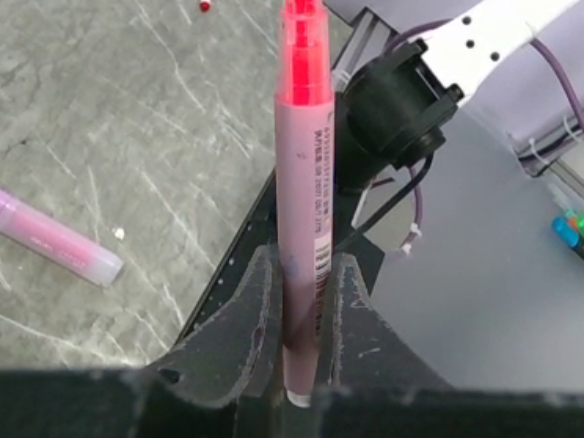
From the camera's viewpoint, the farther of the surface at (239, 223) and the surface at (330, 313) is the surface at (239, 223).
From where the picture was taken, the surface at (237, 137) is about 55 centimetres away.
The surface at (330, 354) is at a depth of 9 centimetres.
The 3D distance between the surface at (228, 123) and the surface at (330, 313) comes to 46 centimetres.
The depth of the surface at (465, 297) is 60 centimetres.
Seen from the camera, the surface at (228, 123) lies at a depth of 55 centimetres.
Looking through the camera, the surface at (460, 112) is about 78 centimetres away.
